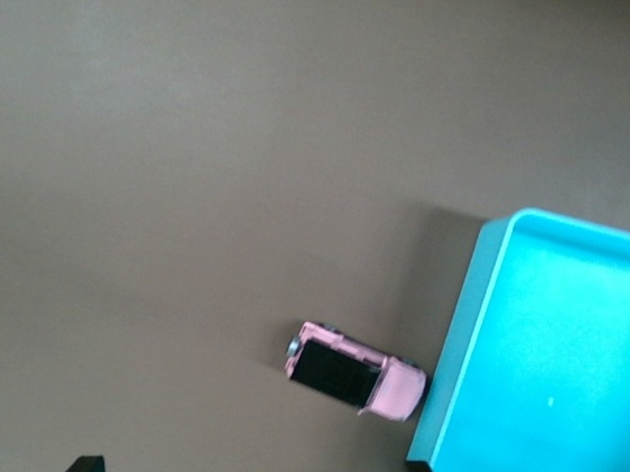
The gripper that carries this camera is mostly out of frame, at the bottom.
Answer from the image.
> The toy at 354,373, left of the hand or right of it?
Pretty sure it's right.
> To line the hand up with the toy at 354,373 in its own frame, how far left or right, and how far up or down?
You'd move 6.8 centimeters right and 4.8 centimeters down.
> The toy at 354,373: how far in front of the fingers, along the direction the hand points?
27.2 centimeters ahead.
